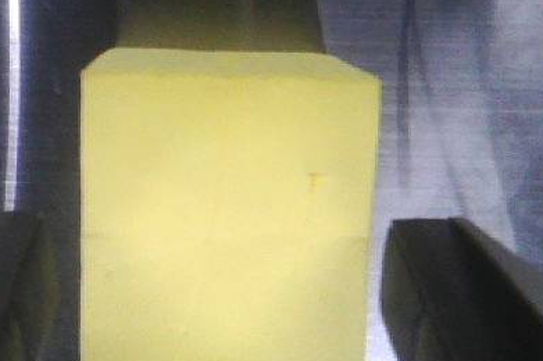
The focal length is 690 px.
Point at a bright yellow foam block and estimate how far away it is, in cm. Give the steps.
Location: (228, 163)
Endpoints: (84, 209), (370, 217)
Size in pixels = sqrt((370 - 84)^2 + (217 - 209)^2) = 286 px
Real size ≈ 6.0 cm
Depth = focal length * real size / size in pixels = 690 * 6.0 / 286 = 14.5 cm
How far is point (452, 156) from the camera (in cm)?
20.3
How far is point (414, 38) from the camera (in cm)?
19.8
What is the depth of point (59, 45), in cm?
19.9
